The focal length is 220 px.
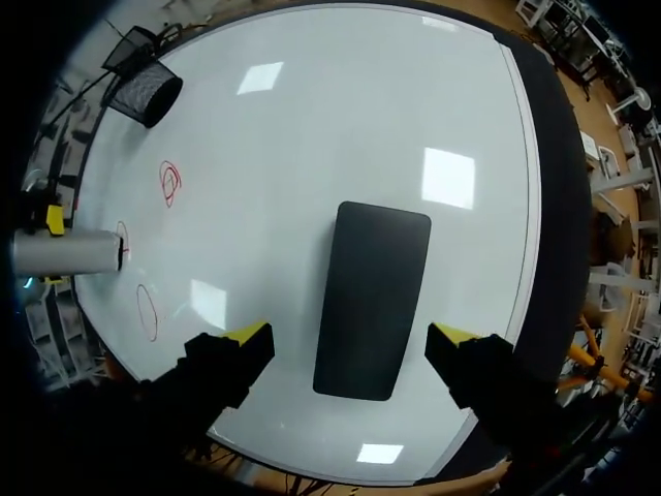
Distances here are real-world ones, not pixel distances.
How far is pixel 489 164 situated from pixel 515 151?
0.039m

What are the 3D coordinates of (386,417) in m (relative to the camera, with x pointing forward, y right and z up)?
(0.143, 0.036, -0.146)

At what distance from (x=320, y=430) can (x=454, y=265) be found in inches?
7.33

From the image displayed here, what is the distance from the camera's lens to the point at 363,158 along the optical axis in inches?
5.60

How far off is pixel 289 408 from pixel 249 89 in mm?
297

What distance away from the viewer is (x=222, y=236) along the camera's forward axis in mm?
153

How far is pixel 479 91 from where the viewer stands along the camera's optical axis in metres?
0.131

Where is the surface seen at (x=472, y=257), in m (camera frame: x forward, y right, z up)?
(0.136, 0.090, -0.007)

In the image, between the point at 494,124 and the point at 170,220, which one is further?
the point at 170,220

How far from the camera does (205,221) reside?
0.155 metres

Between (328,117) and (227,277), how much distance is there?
0.482 ft

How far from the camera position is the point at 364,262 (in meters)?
0.106

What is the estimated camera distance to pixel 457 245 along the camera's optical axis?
137 mm

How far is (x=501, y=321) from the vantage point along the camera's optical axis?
13.4 cm

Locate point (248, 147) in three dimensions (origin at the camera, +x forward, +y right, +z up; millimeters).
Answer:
(150, -79, 82)

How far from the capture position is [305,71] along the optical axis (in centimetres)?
14.5

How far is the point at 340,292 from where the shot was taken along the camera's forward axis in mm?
107

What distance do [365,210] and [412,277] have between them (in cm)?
4.1

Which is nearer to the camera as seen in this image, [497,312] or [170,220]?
[497,312]

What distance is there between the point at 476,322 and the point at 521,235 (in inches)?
3.08
